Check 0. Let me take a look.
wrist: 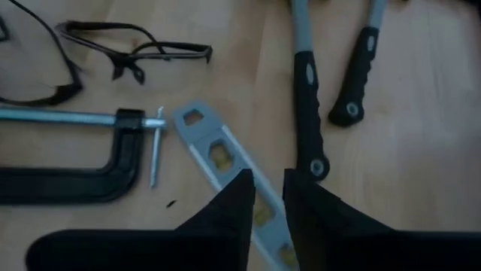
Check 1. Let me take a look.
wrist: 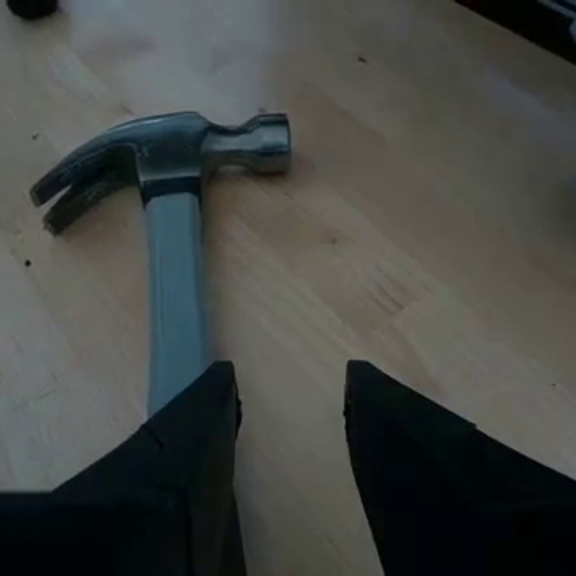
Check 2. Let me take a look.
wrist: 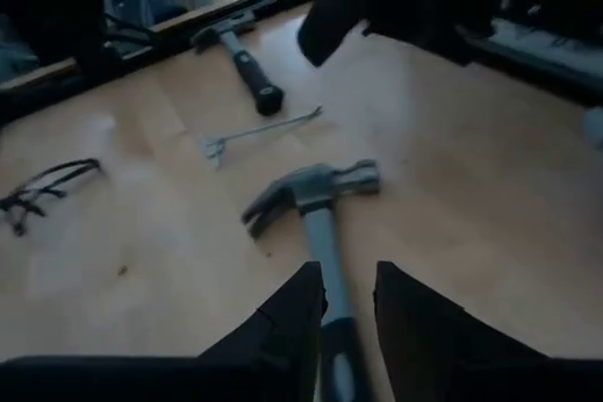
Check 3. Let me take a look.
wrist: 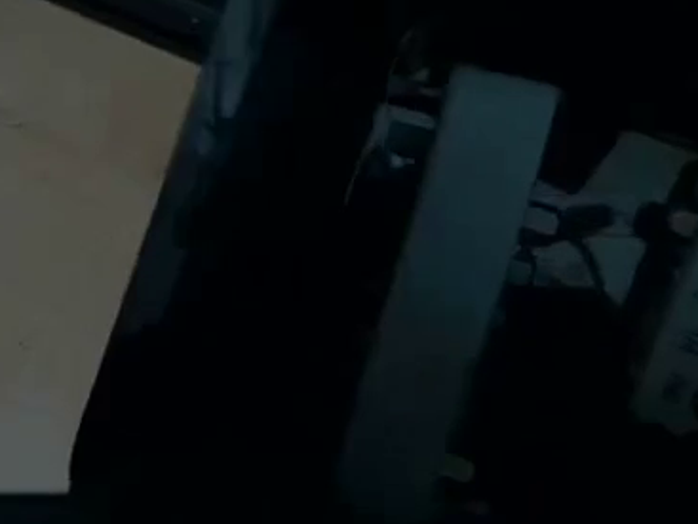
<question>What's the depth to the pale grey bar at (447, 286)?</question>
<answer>0.082 meters</answer>
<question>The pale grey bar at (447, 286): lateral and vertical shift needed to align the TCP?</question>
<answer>right by 0.006 meters, up by 0.022 meters</answer>
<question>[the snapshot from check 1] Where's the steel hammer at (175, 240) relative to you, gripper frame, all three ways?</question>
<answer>left by 0.034 meters, up by 0.005 meters, forward by 0.092 meters</answer>
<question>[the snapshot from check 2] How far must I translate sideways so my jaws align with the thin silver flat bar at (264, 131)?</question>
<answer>left by 0.057 meters</answer>
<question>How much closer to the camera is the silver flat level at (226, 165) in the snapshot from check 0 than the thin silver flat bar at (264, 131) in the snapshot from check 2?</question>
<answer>0.161 meters</answer>
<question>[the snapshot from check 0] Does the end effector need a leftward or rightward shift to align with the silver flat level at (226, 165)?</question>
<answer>left</answer>
